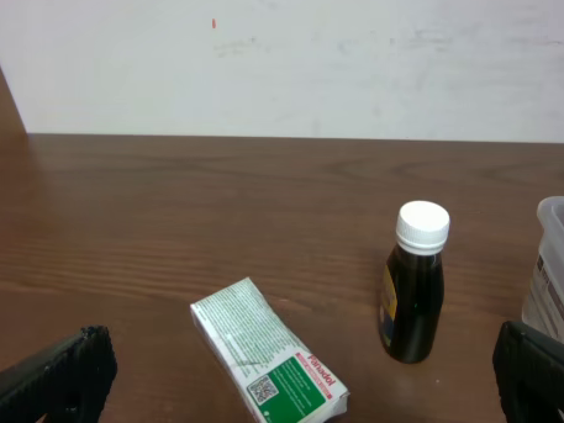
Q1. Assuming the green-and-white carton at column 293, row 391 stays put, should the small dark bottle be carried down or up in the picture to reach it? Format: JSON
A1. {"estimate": "down"}

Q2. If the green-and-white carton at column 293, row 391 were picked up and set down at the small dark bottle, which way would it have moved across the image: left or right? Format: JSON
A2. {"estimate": "right"}

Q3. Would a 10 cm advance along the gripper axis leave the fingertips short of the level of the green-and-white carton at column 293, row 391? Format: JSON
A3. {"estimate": false}

